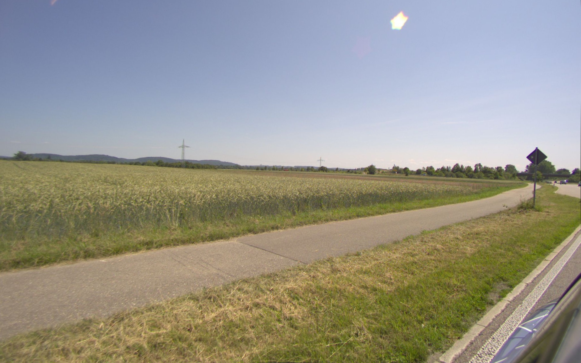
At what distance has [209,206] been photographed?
980 cm

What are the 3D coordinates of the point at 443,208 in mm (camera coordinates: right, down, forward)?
(8018, 1489, 15332)

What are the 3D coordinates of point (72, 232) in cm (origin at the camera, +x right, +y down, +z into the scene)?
(-479, 117, 671)

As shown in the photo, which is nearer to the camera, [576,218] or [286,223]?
[286,223]

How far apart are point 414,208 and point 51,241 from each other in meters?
14.1

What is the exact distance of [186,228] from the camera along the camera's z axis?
7.56 metres

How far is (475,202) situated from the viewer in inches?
768

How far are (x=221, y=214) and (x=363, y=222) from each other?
15.5ft

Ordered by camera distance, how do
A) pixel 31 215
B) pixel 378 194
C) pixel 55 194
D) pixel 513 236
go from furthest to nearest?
1. pixel 378 194
2. pixel 55 194
3. pixel 513 236
4. pixel 31 215

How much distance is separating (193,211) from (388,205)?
8803 millimetres

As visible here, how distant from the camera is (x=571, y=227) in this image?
9495 mm

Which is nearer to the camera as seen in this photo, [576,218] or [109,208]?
[109,208]

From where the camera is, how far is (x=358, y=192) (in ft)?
47.6

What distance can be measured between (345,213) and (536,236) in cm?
558

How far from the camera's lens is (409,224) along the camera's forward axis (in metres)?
10.1

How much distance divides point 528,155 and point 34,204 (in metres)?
19.4

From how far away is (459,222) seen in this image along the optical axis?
9.93 metres

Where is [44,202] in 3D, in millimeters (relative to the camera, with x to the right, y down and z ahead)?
(-6014, 575, 7445)

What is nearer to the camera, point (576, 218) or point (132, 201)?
point (132, 201)

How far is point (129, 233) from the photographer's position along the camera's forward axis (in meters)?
7.12

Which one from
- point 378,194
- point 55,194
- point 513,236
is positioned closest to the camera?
point 513,236

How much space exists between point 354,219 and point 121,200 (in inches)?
300

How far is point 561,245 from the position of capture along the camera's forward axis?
702 centimetres
